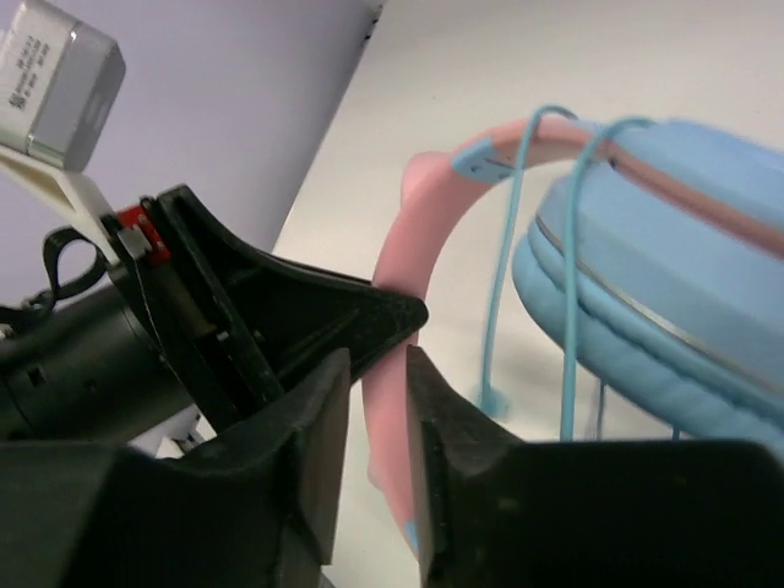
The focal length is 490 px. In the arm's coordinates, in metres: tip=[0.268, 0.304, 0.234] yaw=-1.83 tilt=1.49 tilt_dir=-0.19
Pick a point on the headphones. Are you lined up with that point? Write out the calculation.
Headphones: at (665, 306)
Going straight down, the gripper lands at: (627, 476)
Gap right in the image ~ 0.079 m
Gap up in the image ~ -0.011 m (as if seen from straight overhead; perspective puts the point's pixel above the landing spot)
Image right, in the arm's axes = (cos(yaw), sin(yaw)) = (cos(-1.83), sin(-1.83)) = (-0.256, -0.967)
Image up, in the arm's axes = (-sin(yaw), cos(yaw)) = (0.967, -0.256)
Move = gap right * image right + gap up * image up = 0.079 * (-0.256, -0.967) + (-0.011) * (0.967, -0.256) = (-0.031, -0.074) m
New position = tip + move = (0.268, 0.304) + (-0.031, -0.074) = (0.237, 0.230) m
Distance to move = sqrt((-0.031)**2 + (-0.074)**2) = 0.080 m
Lined up (within 0.02 m)? 0.080 >= 0.02, so no
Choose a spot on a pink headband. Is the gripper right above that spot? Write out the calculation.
Pink headband: at (442, 183)
Going straight down, the gripper lands at: (627, 476)
Gap right in the image ~ 0.019 m (as if seen from straight overhead; perspective puts the point's pixel left of the landing spot)
Gap up in the image ~ 0.075 m
Image right, in the arm's axes = (cos(yaw), sin(yaw)) = (cos(-1.83), sin(-1.83)) = (-0.256, -0.967)
Image up, in the arm's axes = (-sin(yaw), cos(yaw)) = (0.967, -0.256)
Move = gap right * image right + gap up * image up = 0.019 * (-0.256, -0.967) + 0.075 * (0.967, -0.256) = (0.068, -0.038) m
New position = tip + move = (0.268, 0.304) + (0.068, -0.038) = (0.336, 0.266) m
Distance to move = sqrt(0.068**2 + (-0.038)**2) = 0.078 m
Lined up (within 0.02 m)? 0.078 >= 0.02, so no
